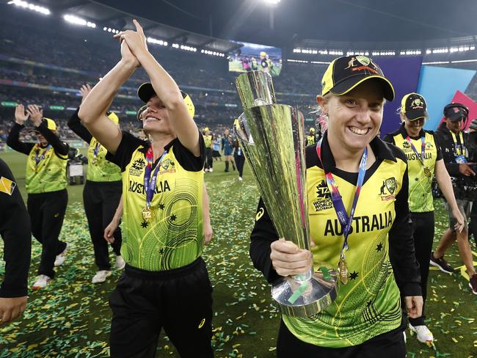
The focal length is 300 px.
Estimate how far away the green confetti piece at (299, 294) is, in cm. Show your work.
Opposite edges: (307, 283), (288, 302)
Actual size ≈ 7.8 cm
Apparent size = sqrt((307 - 288)^2 + (302 - 283)^2) = 27 px
Distance = focal length * actual size / apparent size = 300 * 7.8 / 27 = 86.7 cm
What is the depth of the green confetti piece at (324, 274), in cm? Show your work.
Opposite edges: (321, 266), (330, 281)
Actual size ≈ 5.5 cm
Apparent size = sqrt((330 - 321)^2 + (281 - 266)^2) = 17 px
Distance = focal length * actual size / apparent size = 300 * 5.5 / 17 = 97.1 cm
